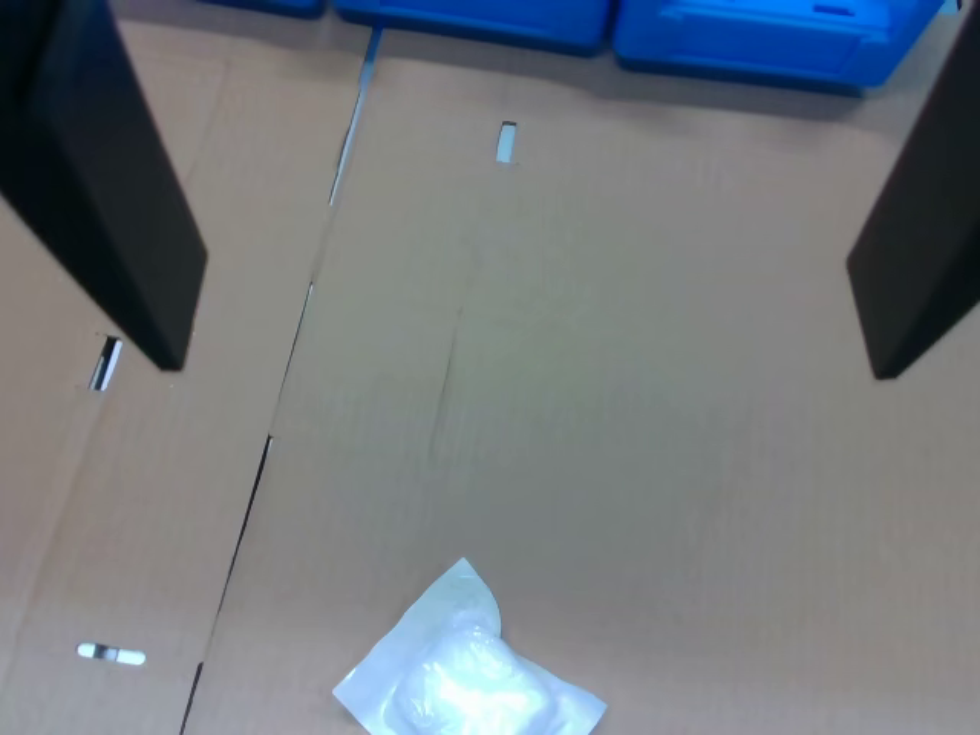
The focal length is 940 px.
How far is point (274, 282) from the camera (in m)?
0.461
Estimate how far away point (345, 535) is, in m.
0.406
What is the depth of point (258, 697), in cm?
37.5
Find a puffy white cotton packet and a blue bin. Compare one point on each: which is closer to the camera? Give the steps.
Puffy white cotton packet: at (444, 674), depth ≈ 35.1 cm
Blue bin: at (832, 42), depth ≈ 48.9 cm
Comparison: 35.1 < 48.9
Answer: puffy white cotton packet
